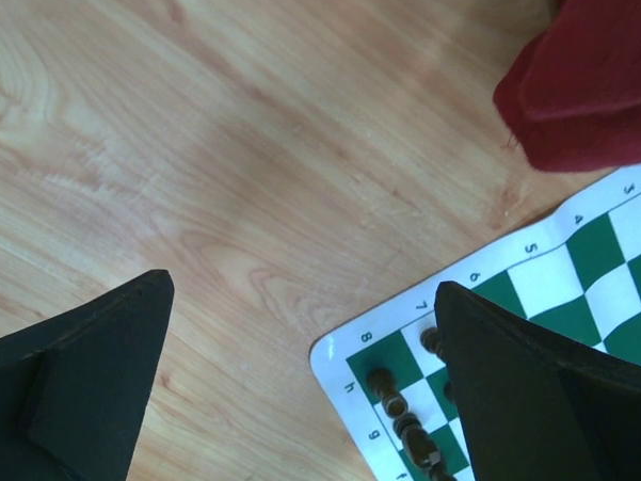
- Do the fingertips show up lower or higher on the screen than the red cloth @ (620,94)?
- lower
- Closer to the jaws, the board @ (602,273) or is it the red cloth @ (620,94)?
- the red cloth
